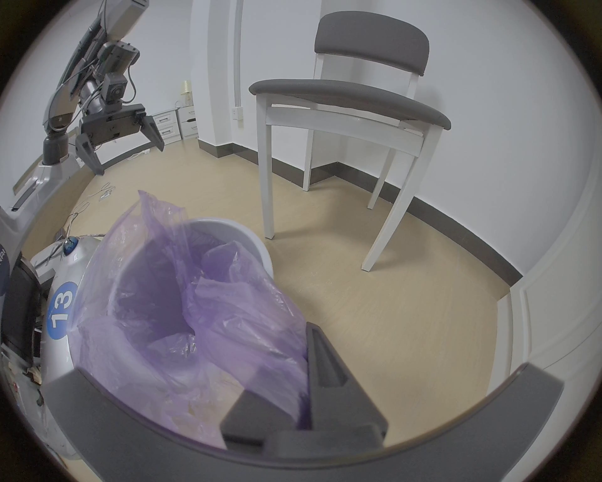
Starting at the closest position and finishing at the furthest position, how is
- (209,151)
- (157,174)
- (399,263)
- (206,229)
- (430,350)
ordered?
1. (206,229)
2. (430,350)
3. (399,263)
4. (157,174)
5. (209,151)

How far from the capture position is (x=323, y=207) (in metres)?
0.700

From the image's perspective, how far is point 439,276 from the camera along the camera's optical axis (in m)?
0.477

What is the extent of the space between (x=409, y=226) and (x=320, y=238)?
17.67 inches

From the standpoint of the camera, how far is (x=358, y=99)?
0.198 m

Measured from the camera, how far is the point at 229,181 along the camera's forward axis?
824 mm

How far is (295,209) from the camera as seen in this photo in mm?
677

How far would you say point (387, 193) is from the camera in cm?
78.2

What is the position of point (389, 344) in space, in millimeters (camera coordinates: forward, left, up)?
(329, -221, -254)

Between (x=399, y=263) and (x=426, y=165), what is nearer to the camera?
(x=426, y=165)

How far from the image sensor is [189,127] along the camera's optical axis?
1.691 metres

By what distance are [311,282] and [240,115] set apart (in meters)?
1.108

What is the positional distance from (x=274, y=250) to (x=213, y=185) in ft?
1.895

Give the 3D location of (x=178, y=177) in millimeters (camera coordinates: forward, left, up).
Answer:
(865, 802, 419)

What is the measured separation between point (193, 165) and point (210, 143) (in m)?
0.247

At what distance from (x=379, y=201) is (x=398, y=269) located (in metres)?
0.428

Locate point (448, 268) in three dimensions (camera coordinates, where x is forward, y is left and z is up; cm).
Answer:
(50.6, -59.4, -10.7)

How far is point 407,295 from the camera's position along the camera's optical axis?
1.390ft

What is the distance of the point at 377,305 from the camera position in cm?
40.1

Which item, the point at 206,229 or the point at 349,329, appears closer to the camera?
the point at 206,229

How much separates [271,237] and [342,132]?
379 millimetres

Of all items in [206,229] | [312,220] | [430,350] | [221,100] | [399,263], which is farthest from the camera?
[221,100]

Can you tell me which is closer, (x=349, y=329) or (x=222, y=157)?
(x=349, y=329)
